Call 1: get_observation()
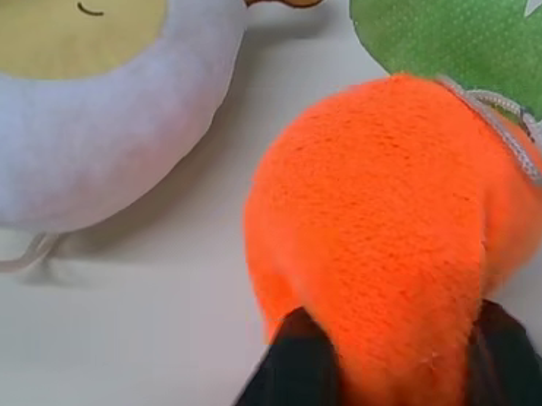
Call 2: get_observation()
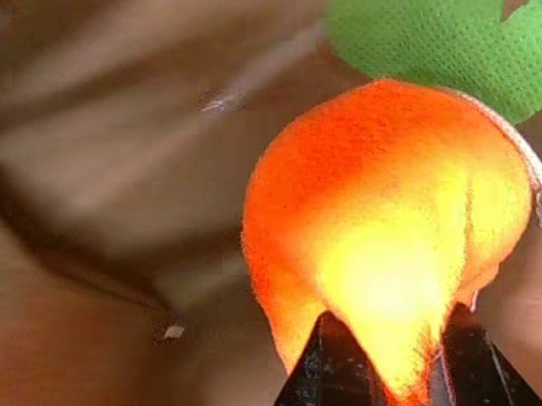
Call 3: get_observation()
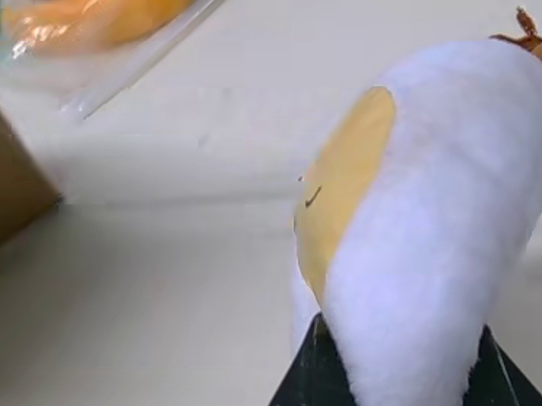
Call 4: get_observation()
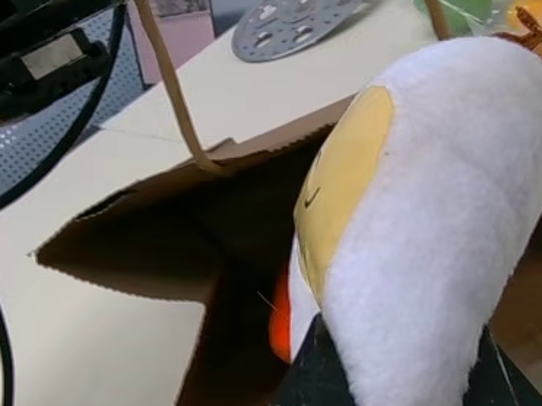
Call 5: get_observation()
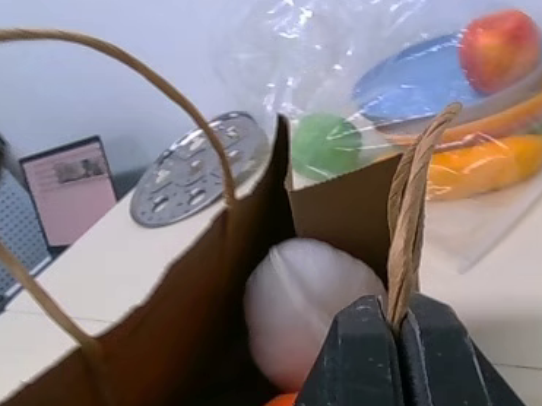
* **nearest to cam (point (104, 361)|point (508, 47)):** Point (104, 361)
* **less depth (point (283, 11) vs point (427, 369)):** Point (427, 369)
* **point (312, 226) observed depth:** 271 millimetres
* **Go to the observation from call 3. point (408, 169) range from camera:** 69 millimetres
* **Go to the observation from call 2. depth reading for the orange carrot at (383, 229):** 81 millimetres
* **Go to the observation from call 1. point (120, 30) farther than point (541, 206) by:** 48 millimetres
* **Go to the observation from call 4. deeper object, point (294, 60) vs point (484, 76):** Point (294, 60)
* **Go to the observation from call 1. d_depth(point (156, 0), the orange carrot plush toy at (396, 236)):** 76 millimetres
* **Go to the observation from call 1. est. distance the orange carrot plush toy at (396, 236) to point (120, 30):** 99 millimetres
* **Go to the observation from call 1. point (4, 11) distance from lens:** 150 millimetres
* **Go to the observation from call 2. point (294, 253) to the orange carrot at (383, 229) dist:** 16 millimetres
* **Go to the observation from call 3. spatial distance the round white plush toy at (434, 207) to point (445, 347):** 16 millimetres
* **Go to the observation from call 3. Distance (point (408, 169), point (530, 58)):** 27 millimetres
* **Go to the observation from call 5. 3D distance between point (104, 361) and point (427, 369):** 174 millimetres
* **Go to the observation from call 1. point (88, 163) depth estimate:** 137 millimetres
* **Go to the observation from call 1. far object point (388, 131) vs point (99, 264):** Point (99, 264)
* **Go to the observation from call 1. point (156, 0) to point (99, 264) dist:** 70 millimetres
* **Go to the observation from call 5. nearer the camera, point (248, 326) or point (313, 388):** Point (313, 388)
